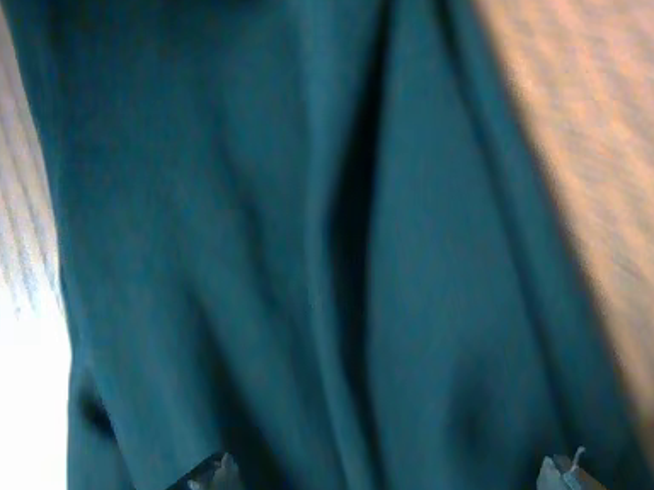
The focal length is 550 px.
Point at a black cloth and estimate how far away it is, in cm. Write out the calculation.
Location: (332, 315)
Opposite edges: (69, 322), (568, 257)
Span in pixels = √((568 - 69)² + (322 - 257)²) = 503 px
Physical span ≈ 16.4 cm
Distance = focal length × physical span / span in pixels = 550 × 16.4 / 503 = 17.9 cm
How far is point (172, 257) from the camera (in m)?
0.18
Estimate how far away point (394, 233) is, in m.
0.17
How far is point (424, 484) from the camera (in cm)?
16.2
